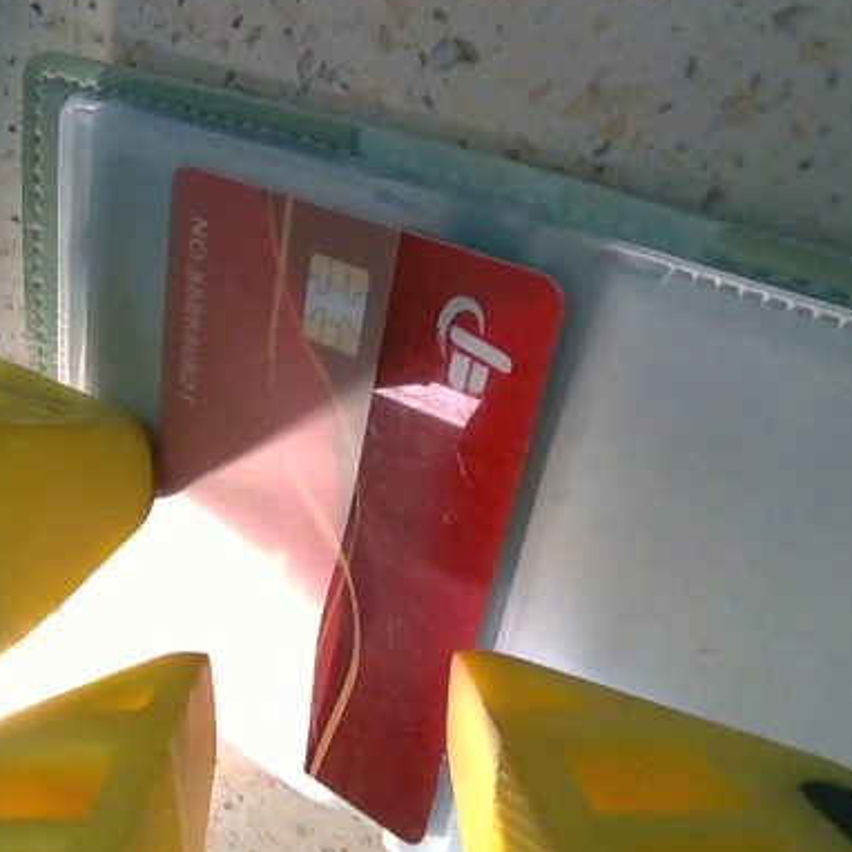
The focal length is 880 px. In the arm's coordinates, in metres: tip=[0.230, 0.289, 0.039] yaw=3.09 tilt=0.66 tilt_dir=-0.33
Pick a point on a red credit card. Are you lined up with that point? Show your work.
Red credit card: at (382, 473)
Where the gripper would land if it went straight down: (433, 608)
Error right in the picture ≈ -0.008 m
Error up in the picture ≈ 0.017 m
Picture right, in the arm's axes = (cos(yaw), sin(yaw)) = (cos(3.09), sin(3.09)) = (-0.999, 0.052)
Picture up, in the arm's axes = (-sin(yaw), cos(yaw)) = (-0.052, -0.999)
Move = error right × picture right + error up × picture up = -0.008 × (-0.999, 0.052) + 0.017 × (-0.052, -0.999) = (0.007, -0.017) m
New position = tip + move = (0.230, 0.289) + (0.007, -0.017) = (0.237, 0.272) m
Distance to move = √(0.007² + (-0.017)²) = 0.018 m
Lined up (within 0.02 m)? 0.018 < 0.02, so yes
